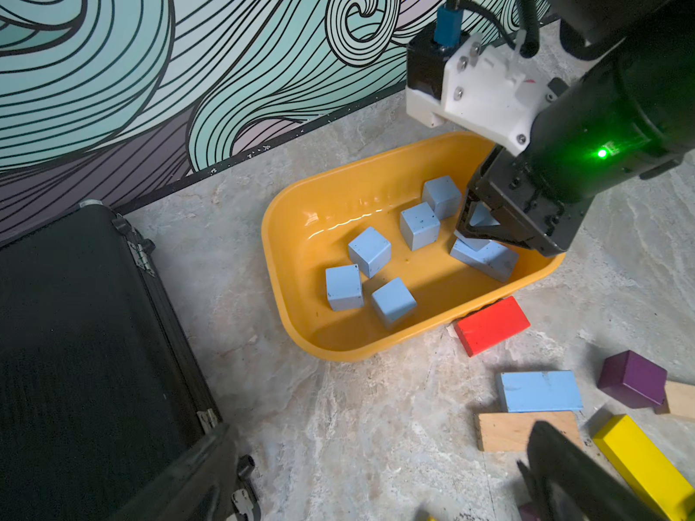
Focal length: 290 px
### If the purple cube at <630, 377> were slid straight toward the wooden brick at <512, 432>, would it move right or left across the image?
Left.

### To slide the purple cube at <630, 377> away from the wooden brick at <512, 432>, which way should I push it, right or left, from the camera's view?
Right.

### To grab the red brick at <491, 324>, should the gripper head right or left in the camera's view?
Right.

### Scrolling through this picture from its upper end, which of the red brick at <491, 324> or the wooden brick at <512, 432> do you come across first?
The red brick.

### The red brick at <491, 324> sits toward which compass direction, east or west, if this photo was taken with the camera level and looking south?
West.

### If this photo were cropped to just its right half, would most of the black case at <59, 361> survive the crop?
No.

